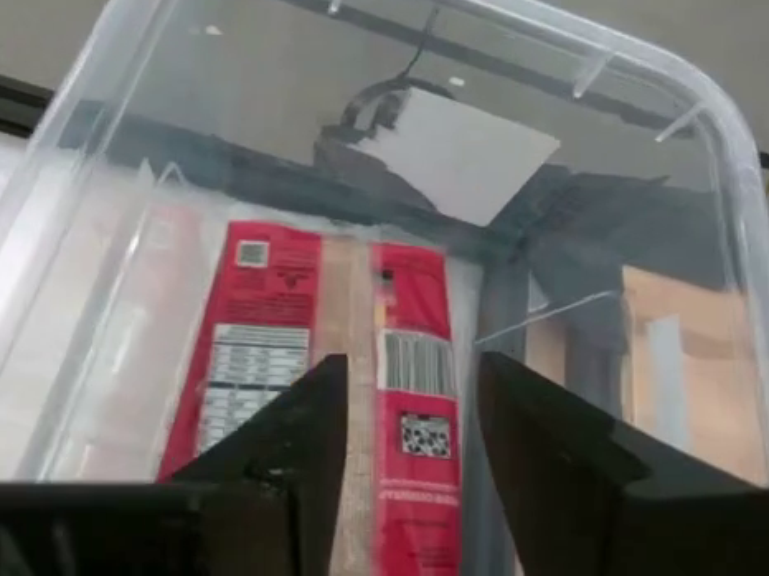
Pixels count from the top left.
Relative to my fingers, the red bag at (268, 291) is on my left.
The fingertips would draw even with the red bag at (268, 291) after a forward move of 11.2 centimeters.
